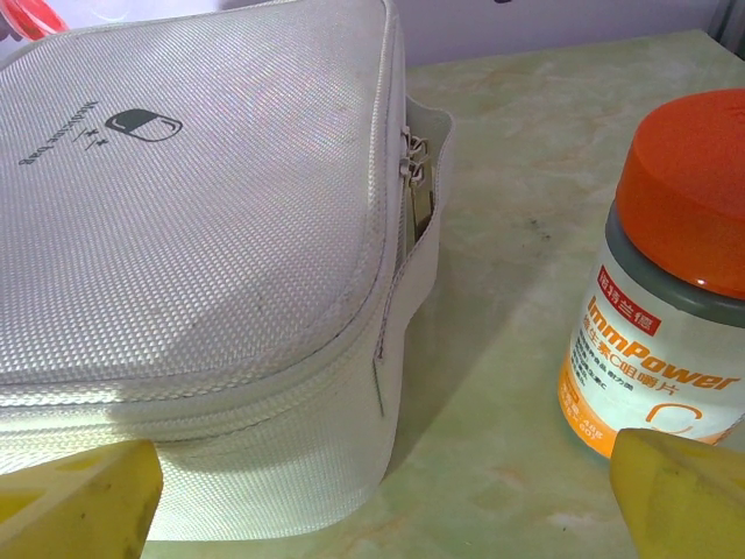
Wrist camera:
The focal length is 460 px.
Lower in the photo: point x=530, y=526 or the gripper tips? Point x=530, y=526.
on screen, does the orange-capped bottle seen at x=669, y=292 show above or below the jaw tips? Above.
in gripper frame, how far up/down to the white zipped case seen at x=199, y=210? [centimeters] Up 3.7cm.
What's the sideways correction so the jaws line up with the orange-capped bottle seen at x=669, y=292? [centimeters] Right 6.3cm.
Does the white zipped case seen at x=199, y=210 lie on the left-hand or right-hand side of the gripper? Left.
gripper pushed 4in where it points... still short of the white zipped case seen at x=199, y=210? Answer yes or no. No.
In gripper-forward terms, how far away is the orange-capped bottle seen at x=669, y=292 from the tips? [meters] Around 0.020m.
